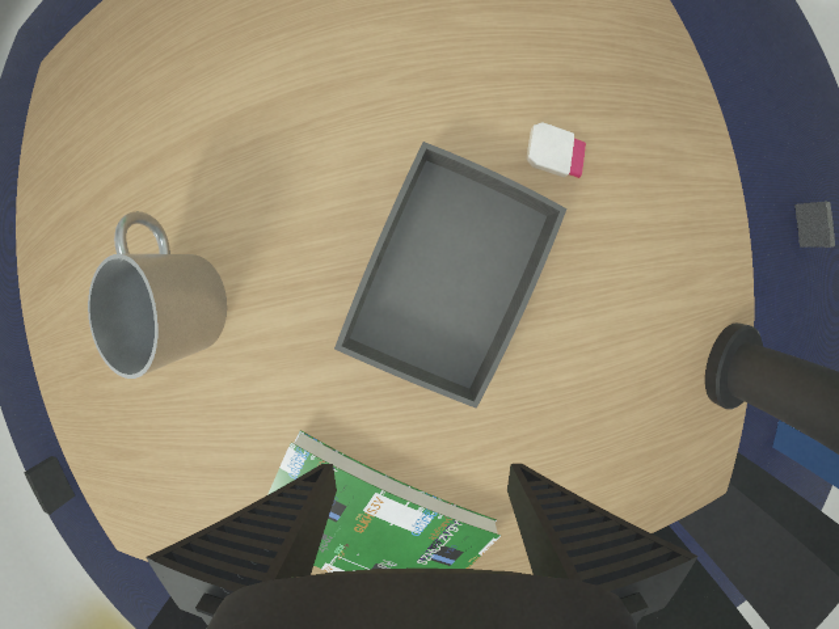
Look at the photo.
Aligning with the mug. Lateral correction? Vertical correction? left: 161 millimeters and up: 60 millimeters
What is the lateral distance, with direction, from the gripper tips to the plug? right: 99 millimeters
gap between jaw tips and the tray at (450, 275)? about 154 millimeters
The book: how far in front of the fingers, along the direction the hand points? about 117 millimeters
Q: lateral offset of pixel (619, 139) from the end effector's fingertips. right: 166 millimeters
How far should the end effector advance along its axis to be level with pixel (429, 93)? about 140 millimeters
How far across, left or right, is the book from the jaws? left: 29 millimeters
